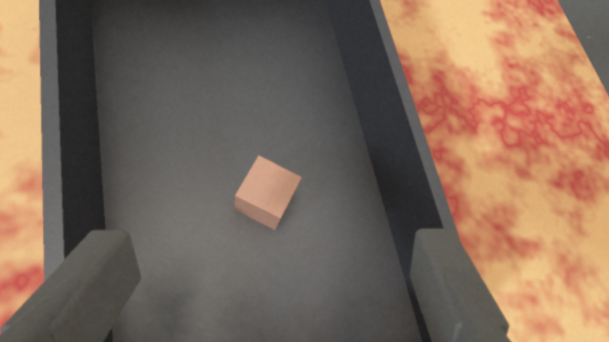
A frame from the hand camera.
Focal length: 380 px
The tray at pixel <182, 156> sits ten centimetres from the gripper's fingertips.
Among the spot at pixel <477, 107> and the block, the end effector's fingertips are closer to the block.
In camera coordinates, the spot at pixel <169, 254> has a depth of sixteen centimetres.
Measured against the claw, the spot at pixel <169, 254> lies left.
